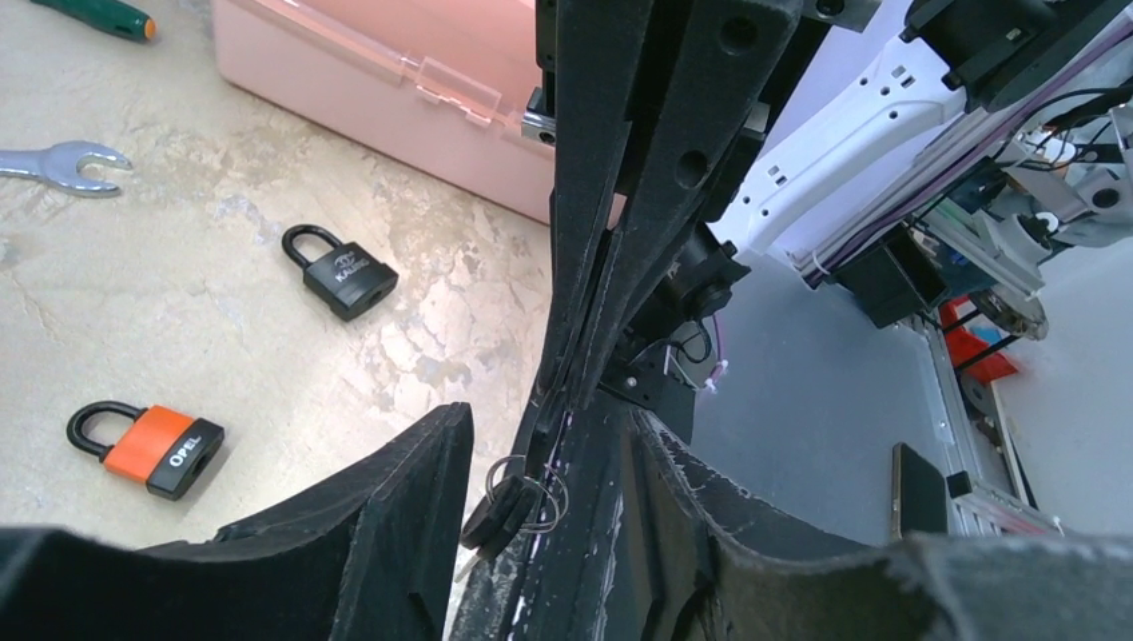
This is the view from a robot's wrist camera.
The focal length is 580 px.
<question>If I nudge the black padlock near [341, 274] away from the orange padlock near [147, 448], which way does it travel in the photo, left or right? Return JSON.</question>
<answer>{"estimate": "right"}</answer>
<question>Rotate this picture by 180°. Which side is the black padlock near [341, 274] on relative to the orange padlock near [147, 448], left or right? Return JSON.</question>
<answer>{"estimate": "left"}</answer>
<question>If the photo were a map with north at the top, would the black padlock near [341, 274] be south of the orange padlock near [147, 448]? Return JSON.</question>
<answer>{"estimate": "no"}</answer>
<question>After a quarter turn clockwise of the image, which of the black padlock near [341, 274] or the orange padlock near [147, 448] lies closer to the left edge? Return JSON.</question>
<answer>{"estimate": "the orange padlock"}</answer>
